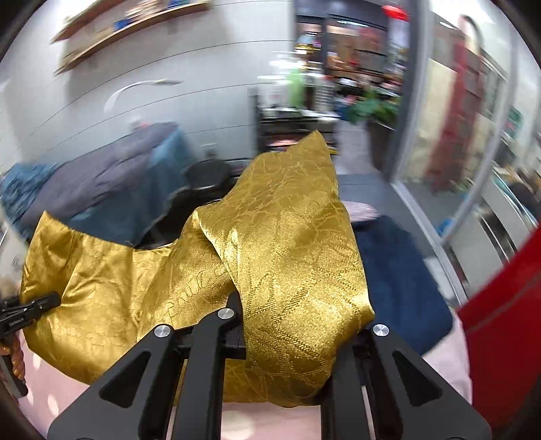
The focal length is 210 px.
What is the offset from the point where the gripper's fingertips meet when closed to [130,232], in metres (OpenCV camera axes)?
(-0.798, 0.029, 0.874)

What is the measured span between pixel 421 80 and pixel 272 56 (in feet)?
3.744

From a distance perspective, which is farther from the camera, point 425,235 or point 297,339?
point 425,235

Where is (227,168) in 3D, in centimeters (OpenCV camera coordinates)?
(-24.4, -31.2, 118.3)

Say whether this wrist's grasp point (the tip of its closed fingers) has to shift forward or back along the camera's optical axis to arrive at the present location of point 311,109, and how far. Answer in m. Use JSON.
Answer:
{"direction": "forward", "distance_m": 0.683}

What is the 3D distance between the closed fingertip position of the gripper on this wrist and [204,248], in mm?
54

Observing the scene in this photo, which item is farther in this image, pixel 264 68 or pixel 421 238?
pixel 421 238

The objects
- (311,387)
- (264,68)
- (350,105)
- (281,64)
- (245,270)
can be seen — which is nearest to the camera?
(311,387)

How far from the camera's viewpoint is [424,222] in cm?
135.5

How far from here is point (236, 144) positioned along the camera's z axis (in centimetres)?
136.9

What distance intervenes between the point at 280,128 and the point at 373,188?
129.4 cm

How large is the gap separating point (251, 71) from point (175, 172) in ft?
2.418

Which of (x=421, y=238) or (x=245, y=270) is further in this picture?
(x=421, y=238)

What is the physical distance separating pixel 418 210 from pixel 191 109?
191.1cm

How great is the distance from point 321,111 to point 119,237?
1.276m

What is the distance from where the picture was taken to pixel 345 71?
2680mm

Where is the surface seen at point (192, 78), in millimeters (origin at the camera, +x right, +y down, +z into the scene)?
(-471, -873, 990)

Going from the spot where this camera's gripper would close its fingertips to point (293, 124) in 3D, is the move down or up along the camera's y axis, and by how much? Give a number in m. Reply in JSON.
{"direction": "up", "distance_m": 0.432}

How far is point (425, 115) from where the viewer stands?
3.866 ft

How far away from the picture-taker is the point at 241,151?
1.415m

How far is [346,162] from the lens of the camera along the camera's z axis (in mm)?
2103

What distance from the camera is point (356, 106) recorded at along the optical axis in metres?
1.895

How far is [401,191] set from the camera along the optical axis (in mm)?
1654

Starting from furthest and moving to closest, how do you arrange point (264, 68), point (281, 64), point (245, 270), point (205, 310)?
point (264, 68) → point (281, 64) → point (205, 310) → point (245, 270)

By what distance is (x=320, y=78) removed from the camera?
71.1 cm

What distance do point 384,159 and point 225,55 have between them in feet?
5.794

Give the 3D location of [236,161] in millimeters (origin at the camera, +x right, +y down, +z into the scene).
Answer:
(-230, -427, 1427)
